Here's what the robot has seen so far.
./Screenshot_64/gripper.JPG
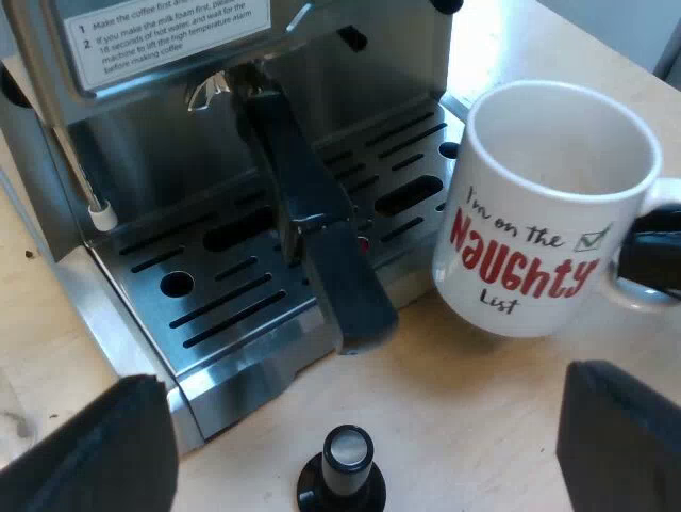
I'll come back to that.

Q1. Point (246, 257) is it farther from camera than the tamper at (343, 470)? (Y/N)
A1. Y.

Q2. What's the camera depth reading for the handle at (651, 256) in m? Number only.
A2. 0.30

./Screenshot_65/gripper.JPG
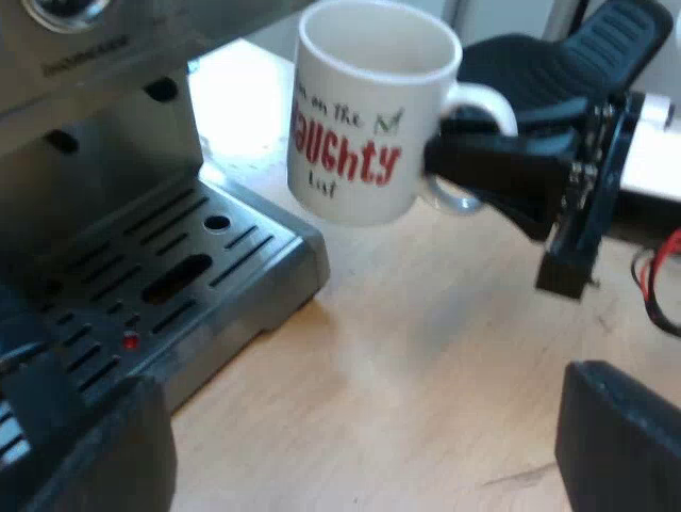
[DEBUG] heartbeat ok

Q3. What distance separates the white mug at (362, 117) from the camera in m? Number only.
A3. 0.30

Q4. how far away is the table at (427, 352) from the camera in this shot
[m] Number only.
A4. 0.48

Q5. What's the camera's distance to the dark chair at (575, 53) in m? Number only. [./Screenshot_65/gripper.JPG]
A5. 1.19

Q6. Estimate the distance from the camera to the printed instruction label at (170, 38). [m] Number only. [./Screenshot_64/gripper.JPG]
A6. 0.21

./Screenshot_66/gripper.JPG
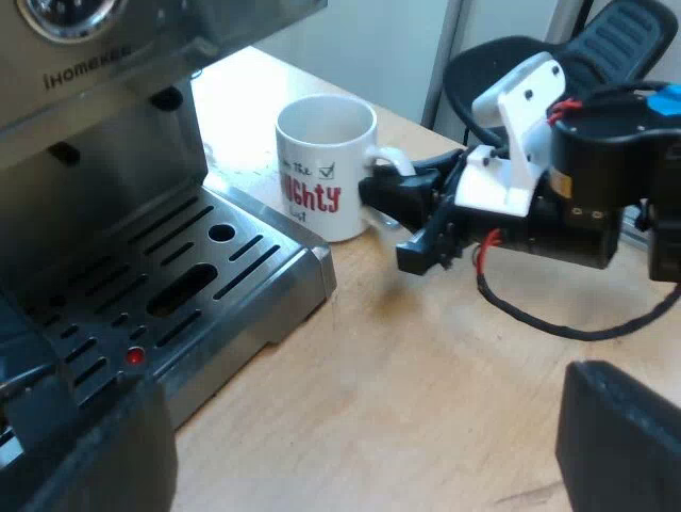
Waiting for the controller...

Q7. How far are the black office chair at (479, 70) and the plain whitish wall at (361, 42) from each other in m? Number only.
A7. 0.42

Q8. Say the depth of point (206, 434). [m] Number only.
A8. 0.41

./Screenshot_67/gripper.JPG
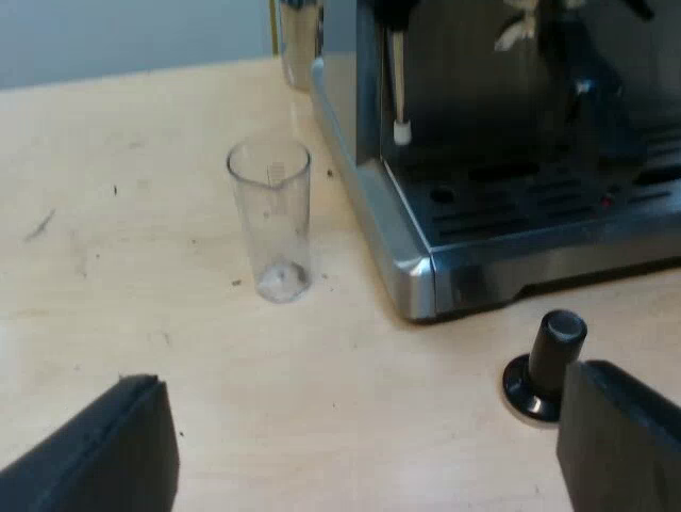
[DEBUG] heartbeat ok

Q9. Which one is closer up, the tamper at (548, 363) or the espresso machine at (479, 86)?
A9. tamper

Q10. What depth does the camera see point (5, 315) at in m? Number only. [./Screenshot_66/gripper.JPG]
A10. 0.22

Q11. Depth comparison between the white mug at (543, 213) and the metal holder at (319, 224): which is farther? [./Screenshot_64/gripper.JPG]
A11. white mug

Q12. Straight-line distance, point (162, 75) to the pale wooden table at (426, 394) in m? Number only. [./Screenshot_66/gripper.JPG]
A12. 0.28

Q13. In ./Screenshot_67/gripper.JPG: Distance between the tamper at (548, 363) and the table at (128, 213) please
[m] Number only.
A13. 0.35

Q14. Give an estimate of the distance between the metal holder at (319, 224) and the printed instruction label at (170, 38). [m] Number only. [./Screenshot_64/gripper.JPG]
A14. 0.08

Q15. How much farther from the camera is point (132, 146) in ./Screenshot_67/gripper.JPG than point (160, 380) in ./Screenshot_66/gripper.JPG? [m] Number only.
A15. 0.23

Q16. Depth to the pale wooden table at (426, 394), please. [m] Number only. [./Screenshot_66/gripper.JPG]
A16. 0.45

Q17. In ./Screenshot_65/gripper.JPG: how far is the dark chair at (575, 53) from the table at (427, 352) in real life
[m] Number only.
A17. 0.92

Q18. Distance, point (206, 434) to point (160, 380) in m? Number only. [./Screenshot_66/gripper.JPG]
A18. 0.06

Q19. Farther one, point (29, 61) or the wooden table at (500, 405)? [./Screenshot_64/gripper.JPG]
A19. wooden table at (500, 405)

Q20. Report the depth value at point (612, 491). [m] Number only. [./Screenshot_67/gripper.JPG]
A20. 0.10

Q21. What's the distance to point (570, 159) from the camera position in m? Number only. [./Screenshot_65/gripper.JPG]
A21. 0.29

